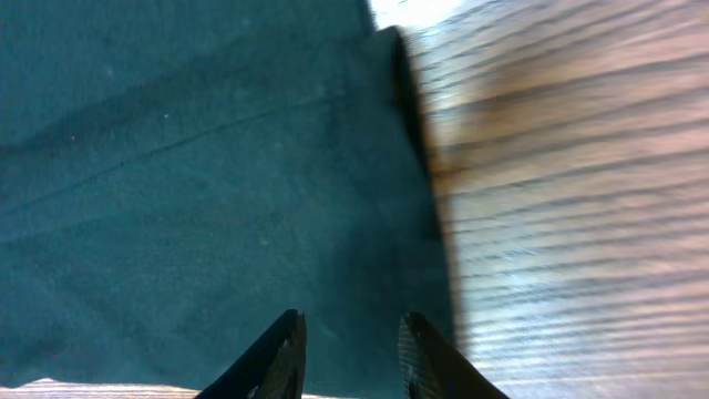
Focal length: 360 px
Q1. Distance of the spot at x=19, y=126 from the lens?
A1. The spot at x=19, y=126 is at a depth of 158 mm.

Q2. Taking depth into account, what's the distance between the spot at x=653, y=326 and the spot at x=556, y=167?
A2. The actual distance between the spot at x=653, y=326 and the spot at x=556, y=167 is close to 67 mm.

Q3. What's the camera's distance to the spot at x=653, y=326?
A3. Measured from the camera, the spot at x=653, y=326 is 121 mm away.

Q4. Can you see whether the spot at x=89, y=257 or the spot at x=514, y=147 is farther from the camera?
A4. Between the spot at x=89, y=257 and the spot at x=514, y=147, the one lying at greater depth is the spot at x=89, y=257.

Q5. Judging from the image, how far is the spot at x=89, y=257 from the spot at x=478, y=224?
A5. As the crow flies, the spot at x=89, y=257 to the spot at x=478, y=224 is 182 mm.

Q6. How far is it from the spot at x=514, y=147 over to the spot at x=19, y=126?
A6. Measured in 3D, the distance from the spot at x=514, y=147 to the spot at x=19, y=126 is 204 mm.

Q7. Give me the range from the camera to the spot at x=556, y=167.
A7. The camera depth at the spot at x=556, y=167 is 110 mm.

